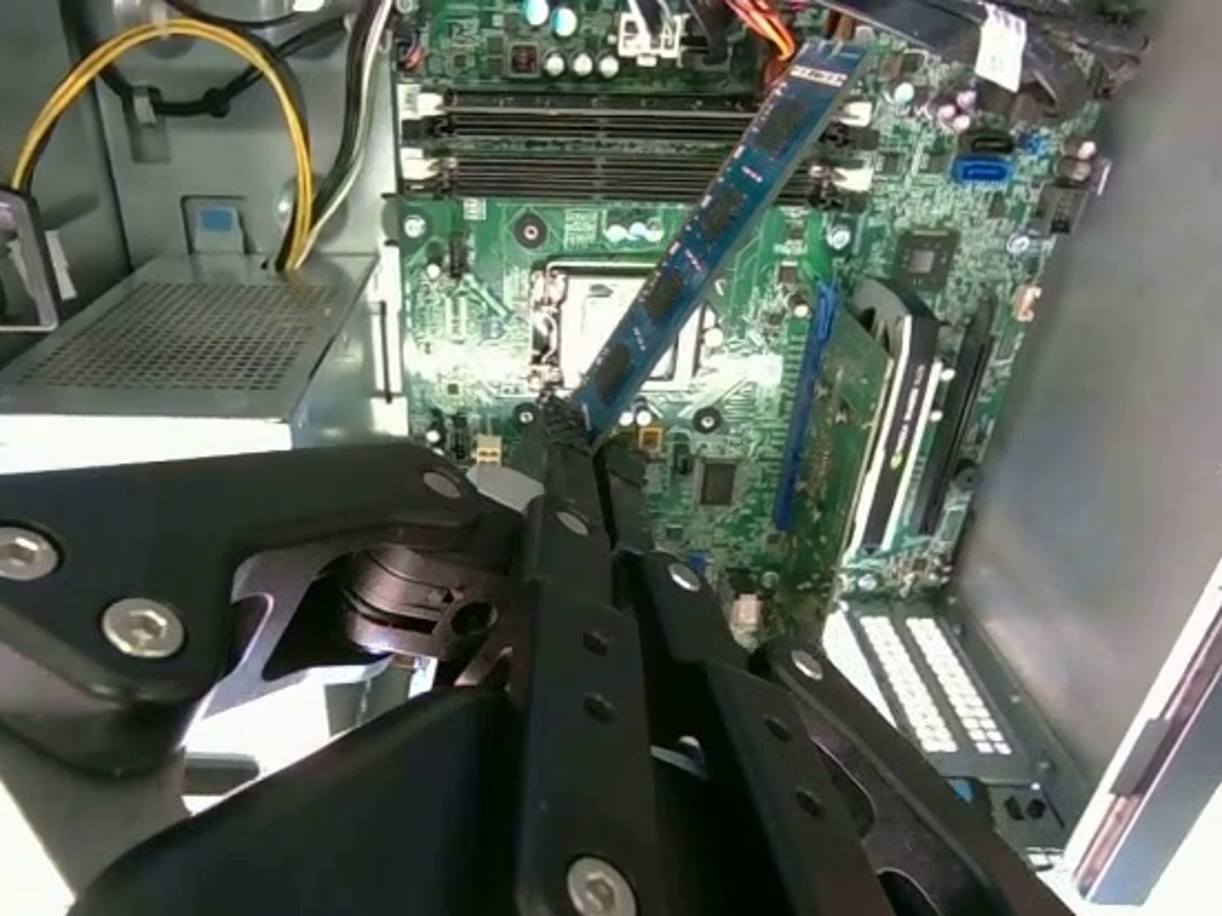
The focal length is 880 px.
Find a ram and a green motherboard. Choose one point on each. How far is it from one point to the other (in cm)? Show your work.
Ram: at (713, 222), depth ≈ 16.0 cm
Green motherboard: at (735, 442), depth ≈ 36.7 cm
Gap across the image ≈ 6.1 cm
Depth gap = 36.7 − 16.0 = 20.7 cm
Total distance = √(gap across the image² + depth gap²) = √(6.1² + 20.7²) = 21.6 cm
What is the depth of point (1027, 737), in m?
0.332
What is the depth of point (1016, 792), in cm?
31.1
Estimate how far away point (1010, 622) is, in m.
0.355
